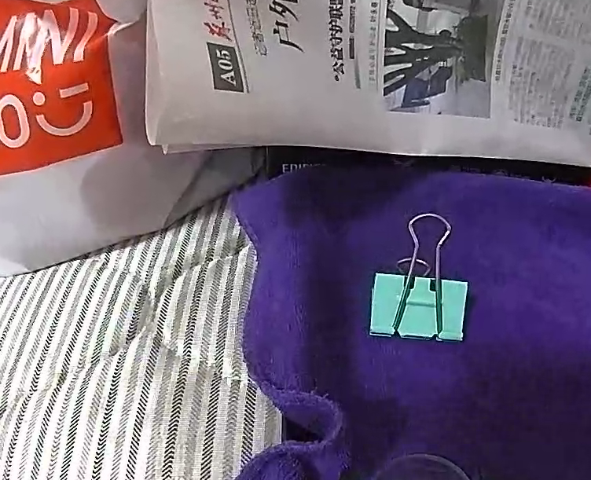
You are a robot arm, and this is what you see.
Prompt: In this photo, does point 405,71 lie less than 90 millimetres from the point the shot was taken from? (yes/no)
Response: no

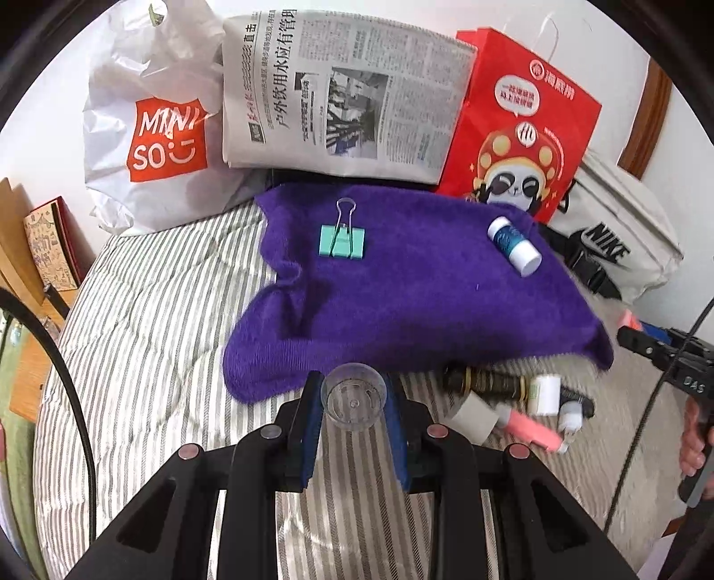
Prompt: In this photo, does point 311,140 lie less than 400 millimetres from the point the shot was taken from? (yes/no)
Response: yes

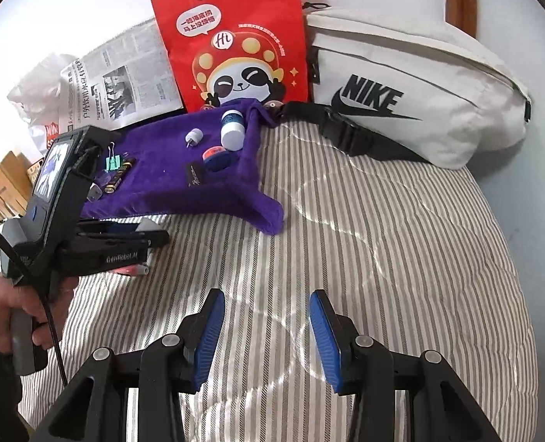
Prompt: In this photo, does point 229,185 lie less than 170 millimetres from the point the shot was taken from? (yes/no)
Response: no

